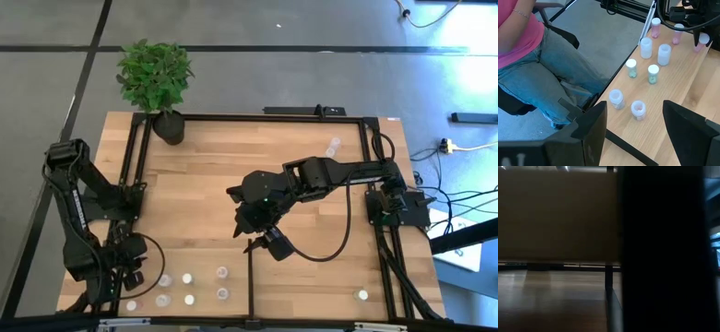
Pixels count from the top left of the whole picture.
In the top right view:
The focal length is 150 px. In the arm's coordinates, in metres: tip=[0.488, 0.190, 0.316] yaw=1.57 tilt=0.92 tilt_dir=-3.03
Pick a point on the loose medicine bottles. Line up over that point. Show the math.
Loose medicine bottles: at (646, 49)
Going straight down, the gripper lands at: (645, 151)
Offset right in the image: about 0.020 m
Offset up in the image: about 0.263 m
Image right, in the arm's axes = (cos(yaw), sin(yaw)) = (cos(1.57), sin(1.57)) = (0.001, 1.000)
Image up, in the arm's axes = (-sin(yaw), cos(yaw)) = (-1.000, 0.001)
Move = offset right * image right + offset up * image up = 0.020 * (0.001, 1.000) + 0.263 * (-1.000, 0.001) = (-0.263, 0.020) m
Goal = tip + move = (0.488, 0.190) + (-0.263, 0.020) = (0.225, 0.210) m
Distance to move = sqrt((-0.263)^2 + 0.020^2) = 0.264 m
Already lined up (within 0.02 m)? 0.264 >= 0.02, so no
